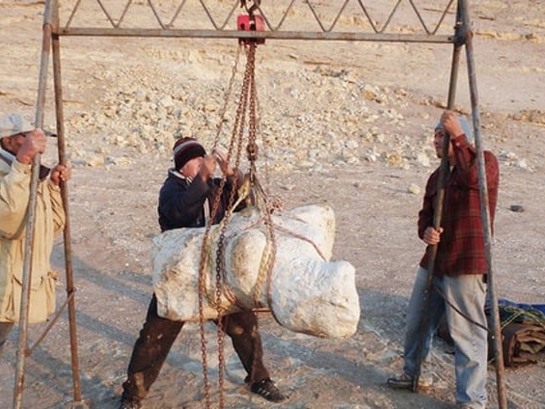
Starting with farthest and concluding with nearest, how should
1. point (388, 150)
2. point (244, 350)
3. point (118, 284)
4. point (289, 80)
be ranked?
point (289, 80) → point (388, 150) → point (118, 284) → point (244, 350)

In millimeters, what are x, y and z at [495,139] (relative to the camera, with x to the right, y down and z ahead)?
(4547, -1329, 15229)

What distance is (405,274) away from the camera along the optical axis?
7.39 m

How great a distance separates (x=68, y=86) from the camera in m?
15.5

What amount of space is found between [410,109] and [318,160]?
4848 millimetres

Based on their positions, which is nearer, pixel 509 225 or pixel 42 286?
pixel 42 286

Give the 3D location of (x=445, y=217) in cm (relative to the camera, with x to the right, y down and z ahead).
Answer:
(104, 8, 447)

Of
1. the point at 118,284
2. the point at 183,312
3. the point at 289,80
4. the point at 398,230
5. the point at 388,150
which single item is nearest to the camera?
the point at 183,312

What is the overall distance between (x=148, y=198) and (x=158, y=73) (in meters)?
7.21

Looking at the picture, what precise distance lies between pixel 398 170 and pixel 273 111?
14.0ft

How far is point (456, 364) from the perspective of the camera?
175 inches

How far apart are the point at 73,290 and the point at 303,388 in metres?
1.62

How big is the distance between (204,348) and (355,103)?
511 inches

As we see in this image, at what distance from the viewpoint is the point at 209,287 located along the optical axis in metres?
3.59

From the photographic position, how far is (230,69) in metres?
17.4

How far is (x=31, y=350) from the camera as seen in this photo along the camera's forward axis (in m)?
3.73

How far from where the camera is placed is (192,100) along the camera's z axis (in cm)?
1503

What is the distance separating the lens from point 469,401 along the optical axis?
4.38m

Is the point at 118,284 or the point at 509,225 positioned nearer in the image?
the point at 118,284

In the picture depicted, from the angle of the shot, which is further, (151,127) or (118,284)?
(151,127)

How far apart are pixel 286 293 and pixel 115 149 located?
384 inches

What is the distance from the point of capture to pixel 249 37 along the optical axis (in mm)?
3661

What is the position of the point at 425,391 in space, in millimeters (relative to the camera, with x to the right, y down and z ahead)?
(988, 1203, 4801)
